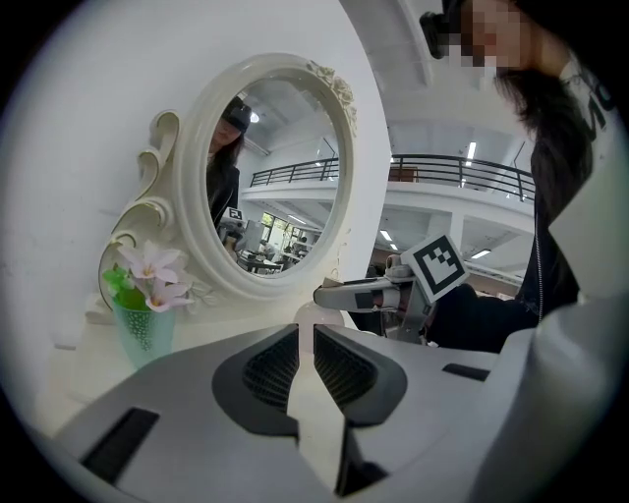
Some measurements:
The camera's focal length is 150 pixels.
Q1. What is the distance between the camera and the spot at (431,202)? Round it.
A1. Depth: 228 cm.

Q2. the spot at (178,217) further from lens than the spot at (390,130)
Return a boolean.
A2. False

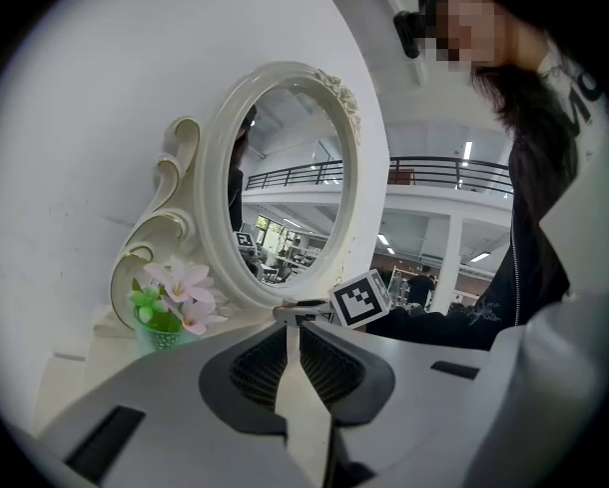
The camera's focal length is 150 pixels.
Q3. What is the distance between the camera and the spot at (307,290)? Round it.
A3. Depth: 42 cm.

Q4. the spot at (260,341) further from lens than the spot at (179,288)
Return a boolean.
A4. False

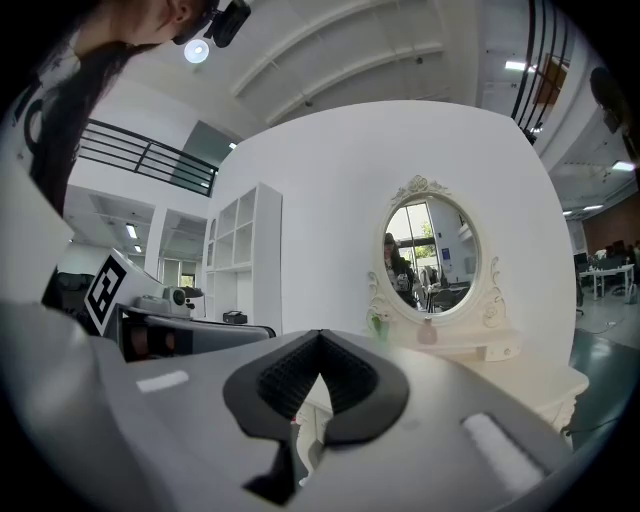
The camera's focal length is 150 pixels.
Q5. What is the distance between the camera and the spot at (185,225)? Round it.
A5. Depth: 264 cm.

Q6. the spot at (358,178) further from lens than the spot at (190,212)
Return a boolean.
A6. False

